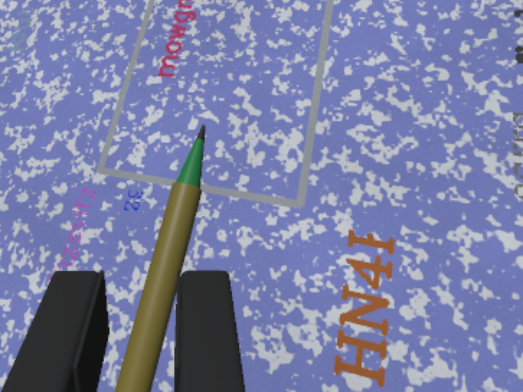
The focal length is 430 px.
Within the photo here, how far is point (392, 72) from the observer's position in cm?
15.4

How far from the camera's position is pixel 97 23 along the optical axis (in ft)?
0.555

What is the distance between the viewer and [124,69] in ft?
0.533

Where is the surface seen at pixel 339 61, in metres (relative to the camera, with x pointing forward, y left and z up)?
(0.157, -0.027, 0.049)

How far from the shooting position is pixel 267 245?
0.142 metres

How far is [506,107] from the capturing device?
14.8 cm

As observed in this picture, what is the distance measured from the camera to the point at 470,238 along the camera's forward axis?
0.458ft

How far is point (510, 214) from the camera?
0.141m

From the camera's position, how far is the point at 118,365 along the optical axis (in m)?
0.136

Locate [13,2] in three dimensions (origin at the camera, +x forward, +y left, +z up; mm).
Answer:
(176, 116, 91)

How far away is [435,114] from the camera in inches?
5.88
